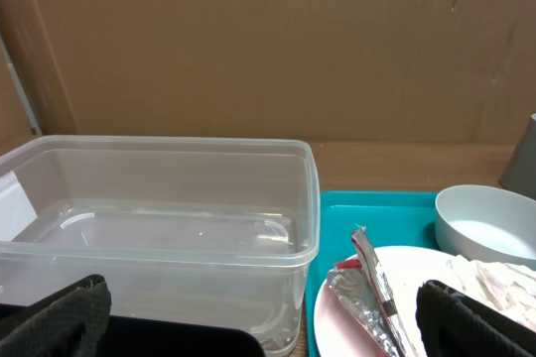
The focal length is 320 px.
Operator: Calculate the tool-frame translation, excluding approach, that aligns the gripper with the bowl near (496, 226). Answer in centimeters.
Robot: right 25.7 centimeters; down 13.1 centimeters
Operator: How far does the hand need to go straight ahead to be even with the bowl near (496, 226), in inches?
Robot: 8.9 inches
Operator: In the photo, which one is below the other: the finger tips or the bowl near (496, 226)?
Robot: the finger tips
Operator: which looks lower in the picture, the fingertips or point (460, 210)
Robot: the fingertips
